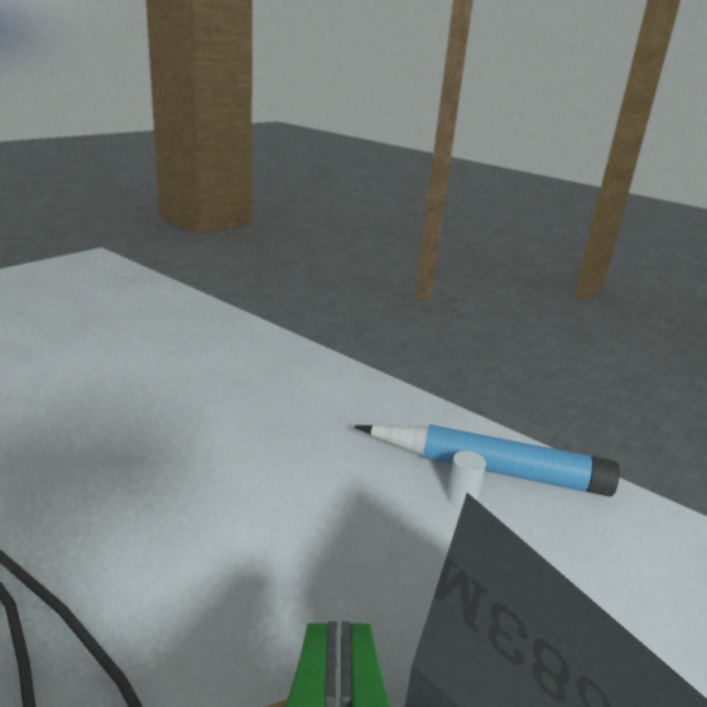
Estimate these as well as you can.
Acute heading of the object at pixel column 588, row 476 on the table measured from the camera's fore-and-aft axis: 78°
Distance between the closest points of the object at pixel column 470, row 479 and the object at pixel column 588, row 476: 1.3 cm
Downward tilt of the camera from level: 27°
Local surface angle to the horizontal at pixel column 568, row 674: 32°
